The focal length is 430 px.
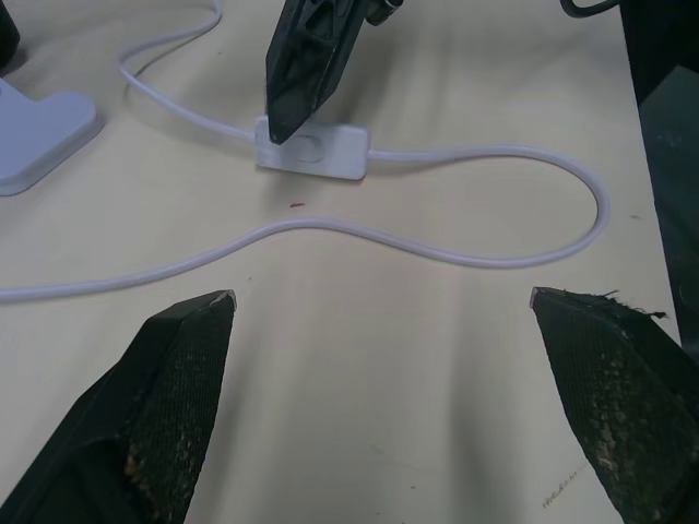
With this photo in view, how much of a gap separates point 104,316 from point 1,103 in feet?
0.464

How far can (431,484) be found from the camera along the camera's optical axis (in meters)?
0.135

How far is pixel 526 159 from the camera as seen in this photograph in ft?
0.743

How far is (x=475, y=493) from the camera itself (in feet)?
0.436

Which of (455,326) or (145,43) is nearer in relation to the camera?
(455,326)

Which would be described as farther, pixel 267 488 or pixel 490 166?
pixel 490 166

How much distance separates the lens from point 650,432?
0.210 feet

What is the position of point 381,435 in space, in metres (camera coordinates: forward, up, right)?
(0.145, -0.058, 0.011)

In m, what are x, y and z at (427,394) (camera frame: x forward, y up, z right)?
(0.153, -0.046, 0.028)

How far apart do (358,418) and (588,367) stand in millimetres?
87

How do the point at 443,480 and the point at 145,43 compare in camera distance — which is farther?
the point at 145,43

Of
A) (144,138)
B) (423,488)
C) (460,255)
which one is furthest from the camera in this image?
(144,138)

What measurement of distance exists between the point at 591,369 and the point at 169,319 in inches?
3.04

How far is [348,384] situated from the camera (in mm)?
155

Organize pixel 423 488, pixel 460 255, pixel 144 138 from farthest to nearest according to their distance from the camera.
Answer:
1. pixel 144 138
2. pixel 460 255
3. pixel 423 488

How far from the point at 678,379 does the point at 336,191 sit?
171 mm

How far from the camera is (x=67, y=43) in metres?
0.313

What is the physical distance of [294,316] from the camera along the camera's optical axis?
0.567 feet

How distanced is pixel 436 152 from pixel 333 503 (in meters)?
0.171

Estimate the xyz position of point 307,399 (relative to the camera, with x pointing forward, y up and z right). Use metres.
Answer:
(0.153, -0.048, -0.015)

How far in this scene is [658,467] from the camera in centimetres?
6.3

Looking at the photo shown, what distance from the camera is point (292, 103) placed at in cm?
17.4

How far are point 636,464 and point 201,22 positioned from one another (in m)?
0.373
